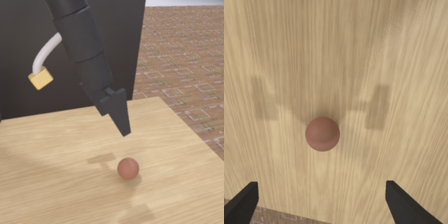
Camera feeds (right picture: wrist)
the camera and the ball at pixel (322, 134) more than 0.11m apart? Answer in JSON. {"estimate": true}
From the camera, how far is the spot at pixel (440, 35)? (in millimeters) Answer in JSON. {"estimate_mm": 216}
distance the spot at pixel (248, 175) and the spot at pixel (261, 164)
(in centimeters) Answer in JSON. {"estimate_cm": 5.3}
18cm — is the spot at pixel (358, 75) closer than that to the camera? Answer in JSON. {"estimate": false}
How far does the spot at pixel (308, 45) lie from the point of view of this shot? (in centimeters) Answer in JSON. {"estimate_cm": 24.2}
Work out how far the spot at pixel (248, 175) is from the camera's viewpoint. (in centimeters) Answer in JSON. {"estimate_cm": 39.4}
